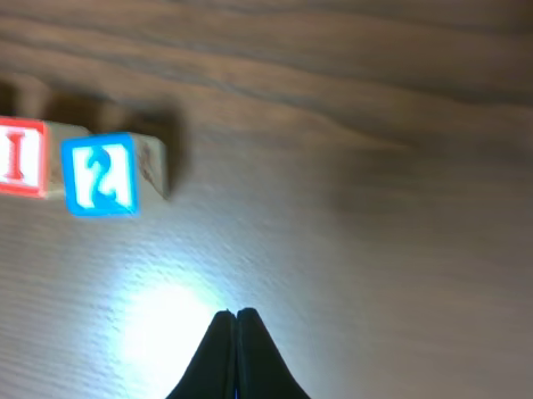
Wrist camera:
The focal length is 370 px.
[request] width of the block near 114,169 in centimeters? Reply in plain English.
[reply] My estimate is 4.1cm.
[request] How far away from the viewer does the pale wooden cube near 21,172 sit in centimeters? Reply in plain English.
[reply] I'd estimate 14.7cm.
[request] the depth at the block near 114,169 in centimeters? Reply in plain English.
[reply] Close to 13.9cm.
